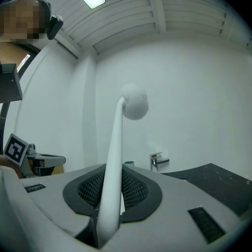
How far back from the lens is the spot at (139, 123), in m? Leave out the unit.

0.696

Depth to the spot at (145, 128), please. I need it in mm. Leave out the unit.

675

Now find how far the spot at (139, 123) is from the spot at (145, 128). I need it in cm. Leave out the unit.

7.3

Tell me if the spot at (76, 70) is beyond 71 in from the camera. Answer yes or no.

No.

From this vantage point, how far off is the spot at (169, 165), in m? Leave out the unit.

0.565

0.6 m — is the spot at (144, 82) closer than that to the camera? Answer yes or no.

No.

